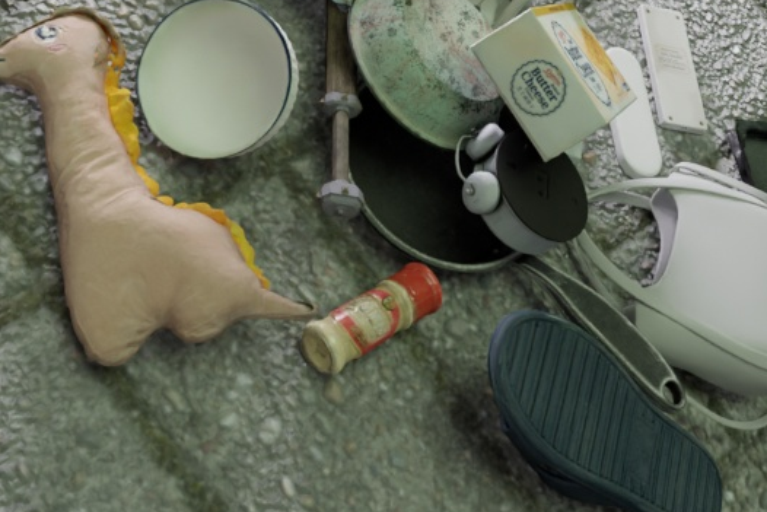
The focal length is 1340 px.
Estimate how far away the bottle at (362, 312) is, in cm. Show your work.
Opposite edges: (305, 359), (436, 277)
Actual size across the line of sight ≈ 11.2 cm
Apparent size = sqrt((436 - 305)^2 + (359 - 277)^2) = 155 px
Distance from the camera = focal length * actual size / apparent size = 1340 * 11.2 / 155 = 96.8 cm
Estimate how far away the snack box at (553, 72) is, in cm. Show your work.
Opposite edges: (513, 18), (591, 135)
Actual size across the line of sight ≈ 11.2 cm
Apparent size = sqrt((591 - 513)^2 + (135 - 18)^2) = 141 px
Distance from the camera = focal length * actual size / apparent size = 1340 * 11.2 / 141 = 106.4 cm
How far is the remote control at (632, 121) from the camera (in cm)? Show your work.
Opposite edges: (614, 47), (644, 177)
Actual size across the line of sight ≈ 12.3 cm
Apparent size = sqrt((644 - 614)^2 + (177 - 47)^2) = 133 px
Distance from the camera = focal length * actual size / apparent size = 1340 * 12.3 / 133 = 123.9 cm
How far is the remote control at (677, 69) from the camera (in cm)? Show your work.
Opposite edges: (656, 6), (684, 132)
Actual size across the line of sight ≈ 12.4 cm
Apparent size = sqrt((684 - 656)^2 + (132 - 6)^2) = 129 px
Distance from the camera = focal length * actual size / apparent size = 1340 * 12.4 / 129 = 128.8 cm
